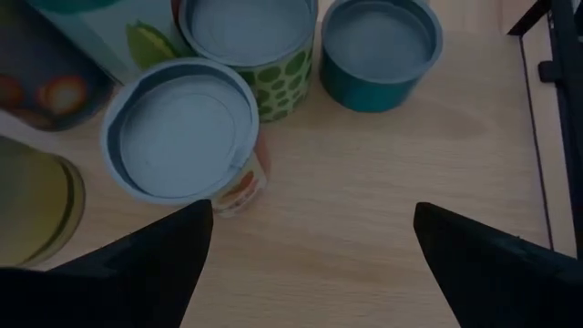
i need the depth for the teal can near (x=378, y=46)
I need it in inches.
Approx. 6.5 inches.

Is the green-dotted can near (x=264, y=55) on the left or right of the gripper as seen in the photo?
Left.

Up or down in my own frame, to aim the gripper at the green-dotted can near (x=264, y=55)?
Up.

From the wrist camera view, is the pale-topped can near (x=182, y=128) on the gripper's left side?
Yes.

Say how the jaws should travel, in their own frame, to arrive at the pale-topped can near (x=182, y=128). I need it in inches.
2.3 inches to the left, 1.1 inches up, 1.0 inches forward.

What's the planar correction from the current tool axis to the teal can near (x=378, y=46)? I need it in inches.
1.5 inches to the right, 2.5 inches up.

